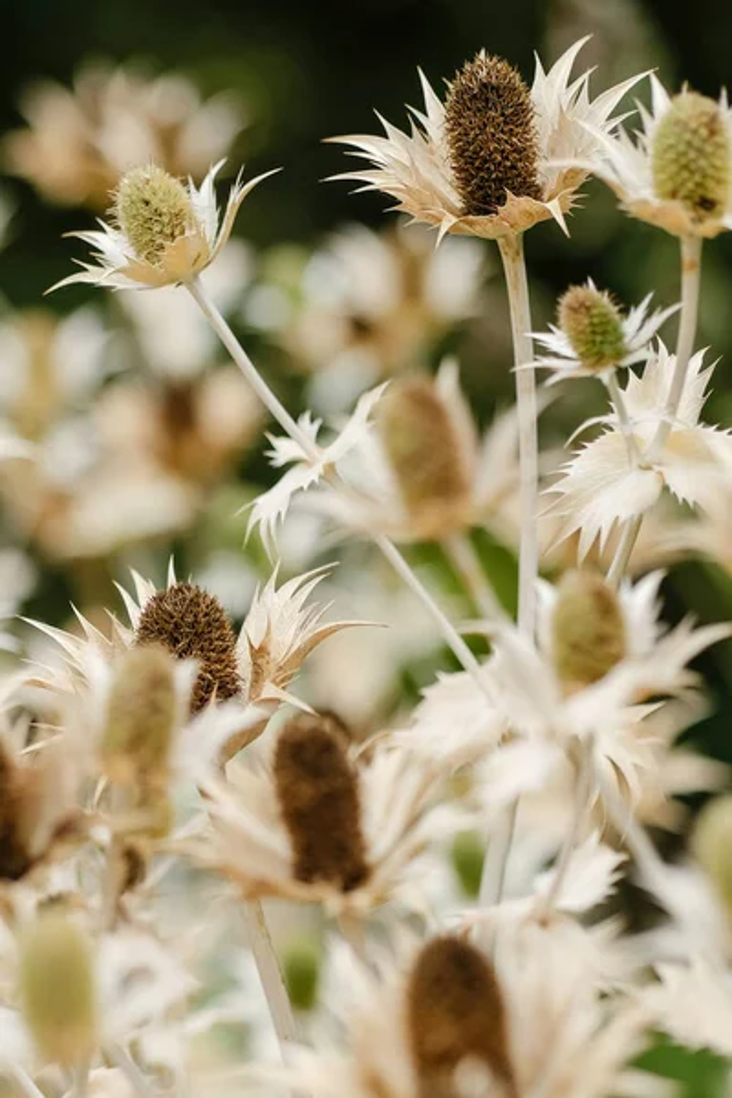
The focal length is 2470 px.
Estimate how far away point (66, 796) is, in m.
0.432
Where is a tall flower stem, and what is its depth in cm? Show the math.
Pixel: (529, 520)
Opposite edges: (496, 899), (518, 235)
Apparent span = sqrt((518 - 496)^2 + (899 - 235)^2) = 664 px
Real span ≈ 14.0 cm
Distance = focal length * real span / apparent span = 2470 * 14.0 / 664 = 52.1 cm
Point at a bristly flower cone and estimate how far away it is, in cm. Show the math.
Pixel: (319, 804)
Opposite edges: (301, 716), (343, 890)
Apparent span = sqrt((343 - 301)^2 + (890 - 716)^2) = 179 px
Real span ≈ 3.3 cm
Distance = focal length * real span / apparent span = 2470 * 3.3 / 179 = 45.5 cm
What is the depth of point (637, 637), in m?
0.440
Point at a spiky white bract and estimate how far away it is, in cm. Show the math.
Pixel: (432, 167)
Opposite edges: (337, 178), (619, 119)
Apparent span = sqrt((619 - 337)^2 + (178 - 119)^2) = 288 px
Real span ≈ 6.5 cm
Distance = focal length * real span / apparent span = 2470 * 6.5 / 288 = 55.7 cm
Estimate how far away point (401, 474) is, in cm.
44.1
